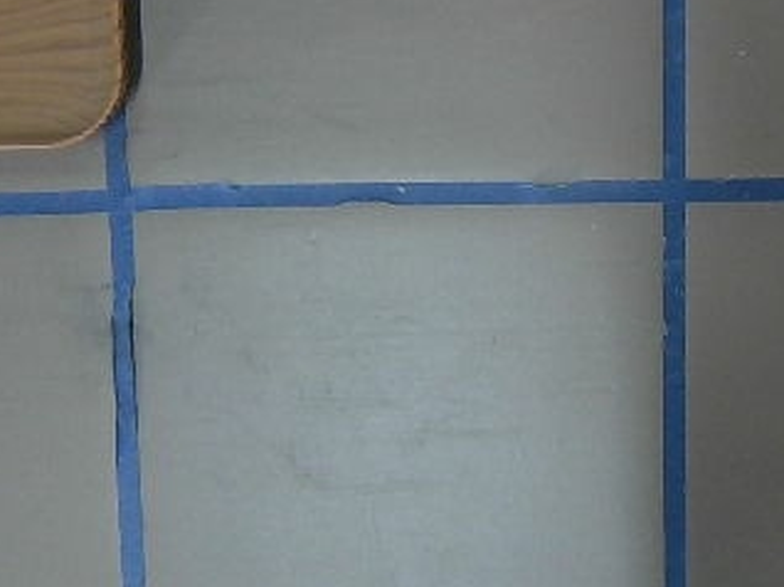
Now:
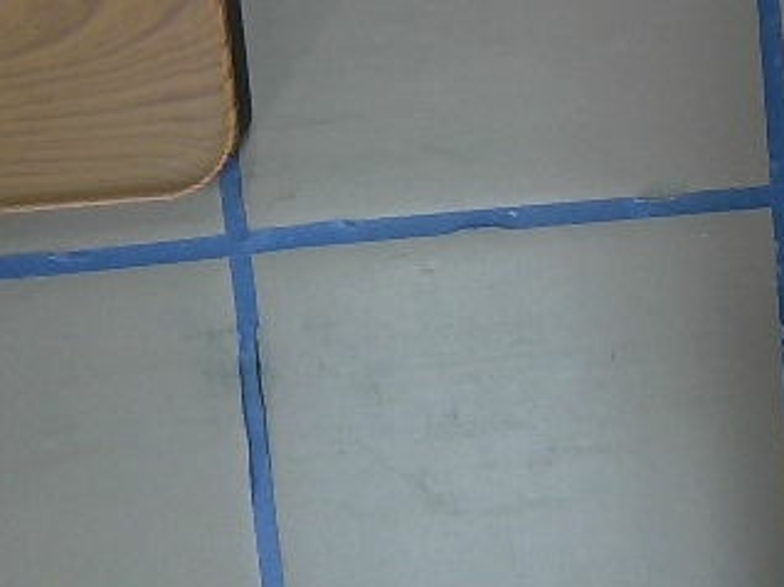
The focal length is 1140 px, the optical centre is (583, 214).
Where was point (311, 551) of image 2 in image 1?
[174, 517]
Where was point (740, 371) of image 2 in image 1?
[620, 364]
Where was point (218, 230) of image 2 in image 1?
[99, 184]
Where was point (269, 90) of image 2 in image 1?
[162, 45]
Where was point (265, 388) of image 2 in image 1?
[136, 349]
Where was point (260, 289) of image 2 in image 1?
[138, 248]
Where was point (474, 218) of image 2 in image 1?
[362, 191]
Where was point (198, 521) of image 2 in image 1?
[60, 479]
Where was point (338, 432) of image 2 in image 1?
[209, 399]
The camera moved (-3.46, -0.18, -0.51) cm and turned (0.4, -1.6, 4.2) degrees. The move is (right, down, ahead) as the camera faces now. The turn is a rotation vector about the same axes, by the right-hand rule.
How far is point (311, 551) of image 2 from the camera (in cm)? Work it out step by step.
Same point in image 1: (174, 517)
Lens distortion: small
Without the rotation = (174, 517) rotated by (-0.4, 1.6, -4.2) degrees = (232, 550)
Shift in x = 232 - 311 = -79 px
Pixels from centre = 232 - 583 = -351 px
Depth = (focal length * move right - pixels from centre * move ahead) / shift = (1140 * (-3.46) - (-351) * (-0.51)) / (-79) = (-3944.4 - 179.01) / (-79) = -4123.41 / (-79) = 52.2 cm
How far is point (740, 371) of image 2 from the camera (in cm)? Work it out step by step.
Same point in image 1: (620, 364)
Lens distortion: small
Without the rotation = (620, 364) rotated by (-0.4, 1.6, -4.2) degrees = (663, 368)
Shift in x = 663 - 740 = -77 px
Pixels from centre = 663 - 583 = 80 px
Depth = (focal length * move right - pixels from centre * move ahead) / shift = (1140 * (-3.46) - 80 * (-0.51)) / (-77) = (-3944.4 - (-40.8)) / (-77) = -3903.6 / (-77) = 50.7 cm
